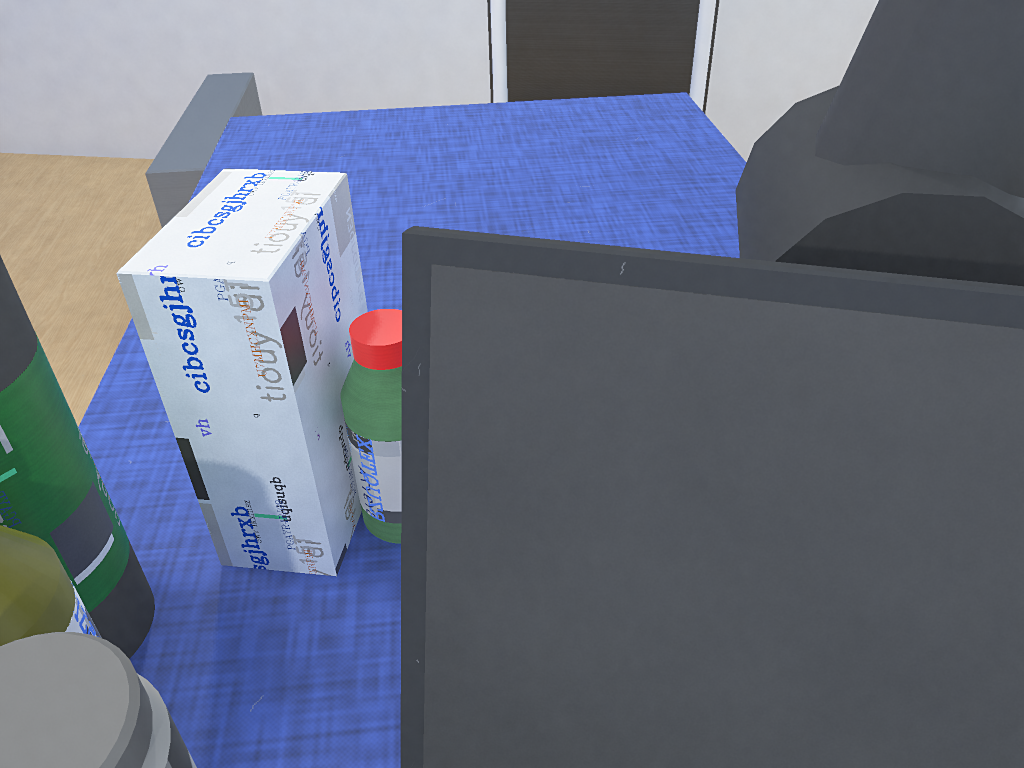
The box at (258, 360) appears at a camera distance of 0.321 m.
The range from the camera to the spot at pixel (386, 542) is 0.416 m.
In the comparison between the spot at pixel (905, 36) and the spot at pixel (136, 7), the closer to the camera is the spot at pixel (905, 36).
